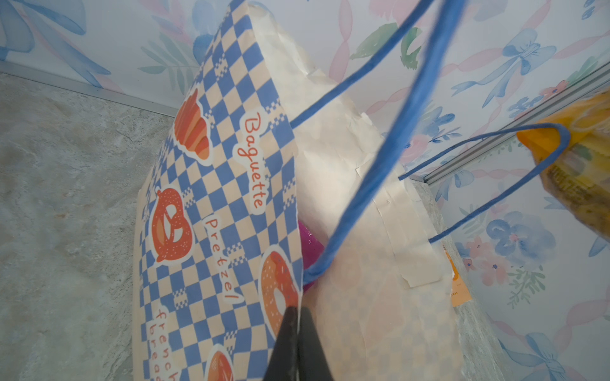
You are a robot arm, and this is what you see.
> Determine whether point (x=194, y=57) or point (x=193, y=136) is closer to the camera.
point (x=193, y=136)
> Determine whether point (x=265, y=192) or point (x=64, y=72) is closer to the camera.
point (x=265, y=192)
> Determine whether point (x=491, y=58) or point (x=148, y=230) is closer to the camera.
point (x=148, y=230)
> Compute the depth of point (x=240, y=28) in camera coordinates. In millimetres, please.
123
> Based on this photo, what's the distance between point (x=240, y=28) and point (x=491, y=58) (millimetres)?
602
